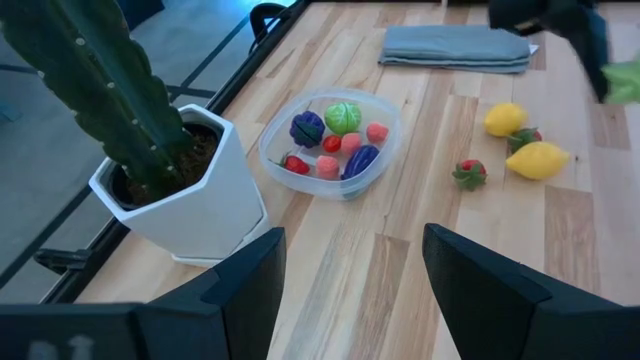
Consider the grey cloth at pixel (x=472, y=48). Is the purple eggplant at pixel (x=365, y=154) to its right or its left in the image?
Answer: left
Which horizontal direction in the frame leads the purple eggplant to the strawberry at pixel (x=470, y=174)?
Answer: right
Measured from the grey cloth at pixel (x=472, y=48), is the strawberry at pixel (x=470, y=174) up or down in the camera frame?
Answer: down
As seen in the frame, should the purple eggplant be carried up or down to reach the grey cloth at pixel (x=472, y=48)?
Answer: up
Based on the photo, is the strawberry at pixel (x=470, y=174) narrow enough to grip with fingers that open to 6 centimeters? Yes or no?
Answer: yes
